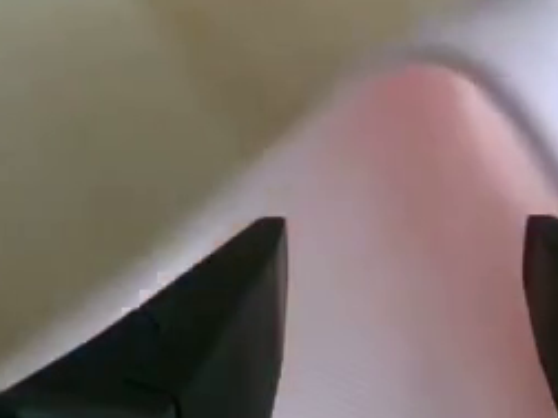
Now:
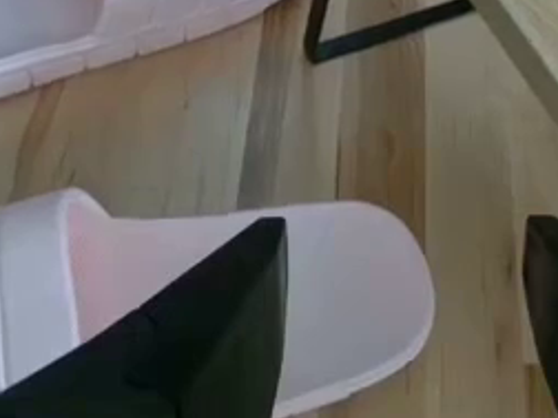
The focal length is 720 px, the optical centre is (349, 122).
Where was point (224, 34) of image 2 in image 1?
out of view
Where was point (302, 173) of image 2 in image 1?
out of view
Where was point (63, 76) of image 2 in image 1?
out of view
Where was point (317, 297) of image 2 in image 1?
out of view
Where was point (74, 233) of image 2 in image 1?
out of view
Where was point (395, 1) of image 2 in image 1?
out of view
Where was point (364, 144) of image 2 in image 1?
out of view
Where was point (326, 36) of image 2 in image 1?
out of view
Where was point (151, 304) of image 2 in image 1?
on the gripper
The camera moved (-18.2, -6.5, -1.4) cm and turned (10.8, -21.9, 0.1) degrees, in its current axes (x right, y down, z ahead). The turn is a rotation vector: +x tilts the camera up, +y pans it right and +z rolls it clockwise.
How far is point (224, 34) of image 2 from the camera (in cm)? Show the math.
Same point in image 1: out of view, so can't triangulate
Estimated depth ≈ 37.2 cm
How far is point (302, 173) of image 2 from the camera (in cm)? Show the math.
Same point in image 1: out of view, so can't triangulate
Estimated depth ≈ 34.0 cm
